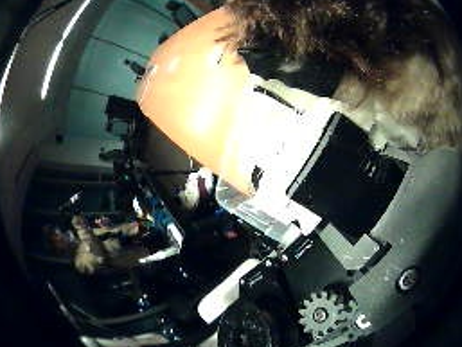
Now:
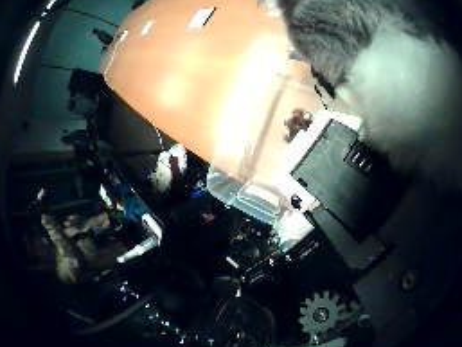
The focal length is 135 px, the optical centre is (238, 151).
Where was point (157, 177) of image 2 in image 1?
[185, 194]
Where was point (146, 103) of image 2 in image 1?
[177, 130]
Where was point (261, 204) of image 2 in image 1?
[259, 214]
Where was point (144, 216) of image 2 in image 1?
[169, 225]
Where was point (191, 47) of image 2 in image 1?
[210, 83]
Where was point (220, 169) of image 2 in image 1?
[227, 184]
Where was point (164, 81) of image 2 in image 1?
[191, 112]
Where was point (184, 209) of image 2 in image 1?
[204, 222]
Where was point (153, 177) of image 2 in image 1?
[182, 194]
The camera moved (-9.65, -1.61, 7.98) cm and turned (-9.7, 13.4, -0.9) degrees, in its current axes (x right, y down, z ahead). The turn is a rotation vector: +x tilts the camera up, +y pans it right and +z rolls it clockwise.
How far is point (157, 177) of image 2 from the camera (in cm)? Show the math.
In image 1: (185, 194)
Lens distortion: too large to triangulate
Depth: about 127.2 cm
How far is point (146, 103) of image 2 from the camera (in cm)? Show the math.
In image 1: (177, 130)
Lens distortion: too large to triangulate
Depth: about 75.3 cm
